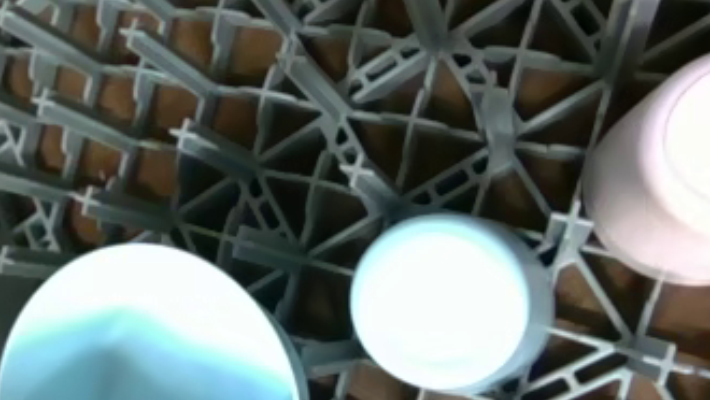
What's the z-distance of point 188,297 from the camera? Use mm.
It's about 242 millimetres away.
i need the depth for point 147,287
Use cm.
Somewhere near 24.2 centimetres.
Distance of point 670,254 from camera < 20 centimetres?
no
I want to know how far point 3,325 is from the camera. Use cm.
It's roughly 33.9 centimetres from the lens.
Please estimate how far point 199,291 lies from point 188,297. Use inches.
The distance is about 0.3 inches.
